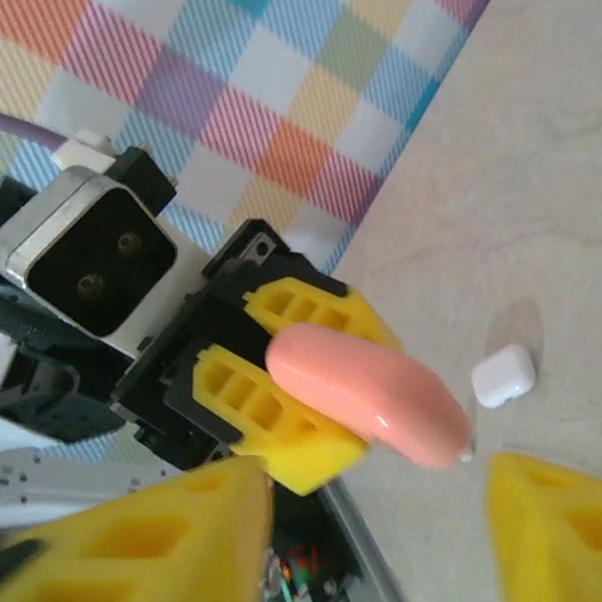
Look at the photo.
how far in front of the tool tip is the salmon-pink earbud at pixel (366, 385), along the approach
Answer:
3.5 cm
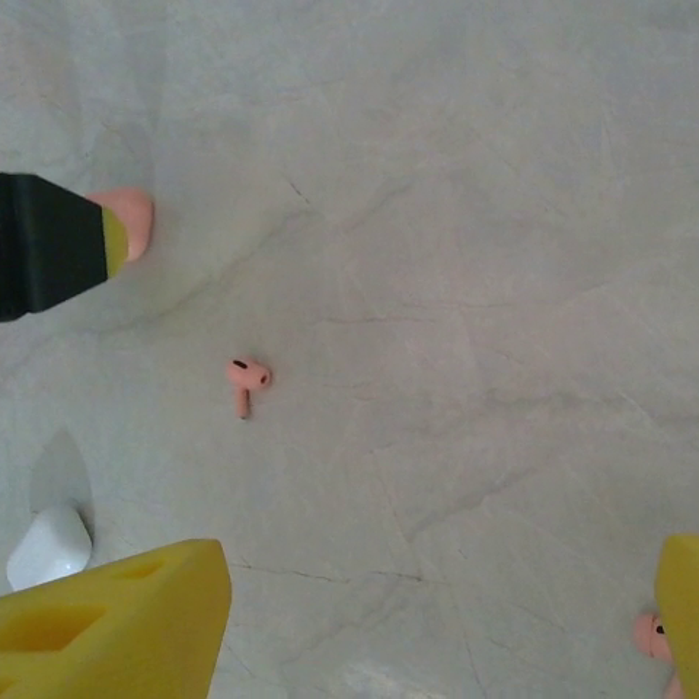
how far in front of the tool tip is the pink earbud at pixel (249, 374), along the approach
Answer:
18.2 cm
